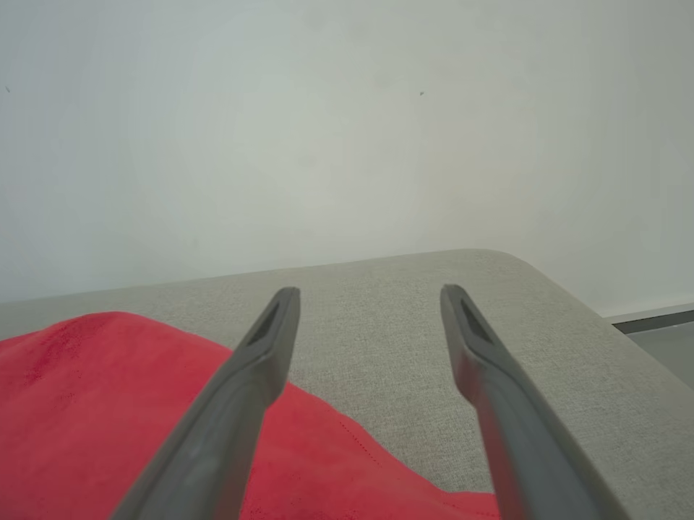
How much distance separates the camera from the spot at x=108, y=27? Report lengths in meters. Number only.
0.50
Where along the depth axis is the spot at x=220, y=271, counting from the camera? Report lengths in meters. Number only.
0.63
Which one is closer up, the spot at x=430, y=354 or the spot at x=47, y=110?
spot at x=430, y=354
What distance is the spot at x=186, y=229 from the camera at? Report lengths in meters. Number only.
0.60
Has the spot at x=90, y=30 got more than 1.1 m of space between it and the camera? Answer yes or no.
No.
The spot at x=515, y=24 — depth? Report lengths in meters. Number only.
0.52
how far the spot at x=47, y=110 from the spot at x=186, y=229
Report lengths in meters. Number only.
0.23
